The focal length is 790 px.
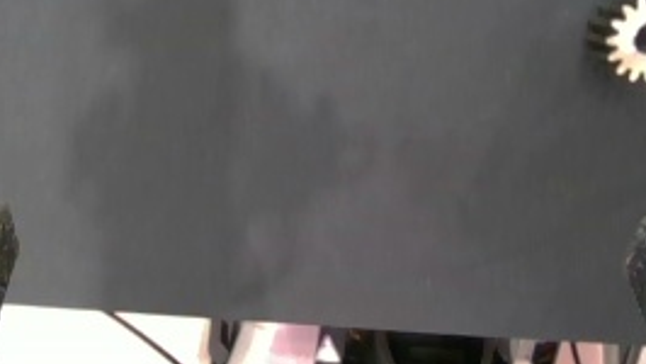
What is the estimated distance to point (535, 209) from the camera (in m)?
0.446

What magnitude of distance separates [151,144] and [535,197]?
0.210 m

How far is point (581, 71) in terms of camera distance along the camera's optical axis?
42.9cm

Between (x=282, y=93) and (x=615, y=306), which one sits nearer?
(x=282, y=93)

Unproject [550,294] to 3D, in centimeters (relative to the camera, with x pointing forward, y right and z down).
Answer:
(46.3, 13.0, 6.6)

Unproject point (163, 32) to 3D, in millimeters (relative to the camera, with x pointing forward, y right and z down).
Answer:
(393, -79, -73)

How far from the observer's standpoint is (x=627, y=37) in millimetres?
403

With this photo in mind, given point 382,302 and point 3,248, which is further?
point 382,302

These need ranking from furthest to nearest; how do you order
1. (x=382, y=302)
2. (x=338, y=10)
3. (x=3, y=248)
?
1. (x=382, y=302)
2. (x=338, y=10)
3. (x=3, y=248)

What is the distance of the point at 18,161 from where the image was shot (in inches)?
15.69

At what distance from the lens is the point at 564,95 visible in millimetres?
431

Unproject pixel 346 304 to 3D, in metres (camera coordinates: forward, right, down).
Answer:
(0.447, 0.012, 0.070)

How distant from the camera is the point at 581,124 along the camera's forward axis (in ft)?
1.434

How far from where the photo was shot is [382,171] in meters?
0.428

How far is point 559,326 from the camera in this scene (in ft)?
1.539

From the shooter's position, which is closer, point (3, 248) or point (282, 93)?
point (3, 248)

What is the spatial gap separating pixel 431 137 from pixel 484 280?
0.091m

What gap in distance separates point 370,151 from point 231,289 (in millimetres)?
108

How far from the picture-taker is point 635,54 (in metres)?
0.405

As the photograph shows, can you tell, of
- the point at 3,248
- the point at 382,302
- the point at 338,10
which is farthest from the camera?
the point at 382,302

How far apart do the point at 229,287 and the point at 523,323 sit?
17.3cm

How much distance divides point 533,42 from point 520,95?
27mm

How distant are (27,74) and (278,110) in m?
0.127
